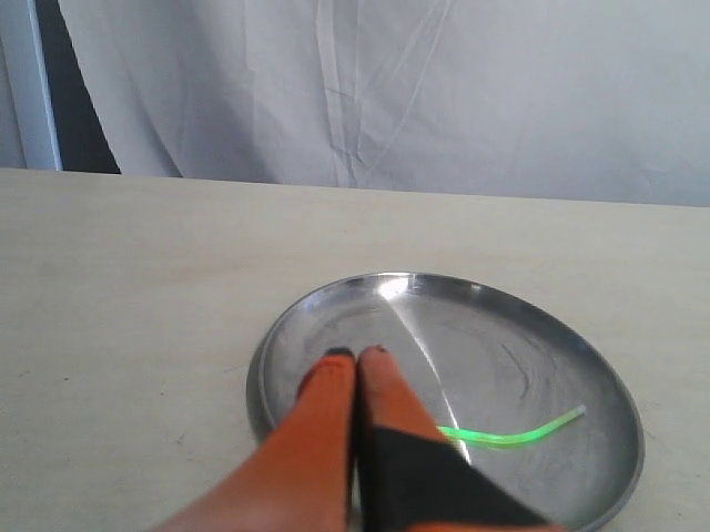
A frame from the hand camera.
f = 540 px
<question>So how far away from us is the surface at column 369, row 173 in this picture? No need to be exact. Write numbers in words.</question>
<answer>Eight hundred seventy-three millimetres</answer>
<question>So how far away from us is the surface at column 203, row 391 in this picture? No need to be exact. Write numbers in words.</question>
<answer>Three hundred eighty-four millimetres</answer>
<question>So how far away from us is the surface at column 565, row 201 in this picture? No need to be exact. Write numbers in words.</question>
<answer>Seven hundred seventy-five millimetres</answer>
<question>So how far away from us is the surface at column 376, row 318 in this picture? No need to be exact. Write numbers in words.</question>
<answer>Four hundred seventy millimetres</answer>
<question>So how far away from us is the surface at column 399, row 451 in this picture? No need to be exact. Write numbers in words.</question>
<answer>Seventy-seven millimetres</answer>
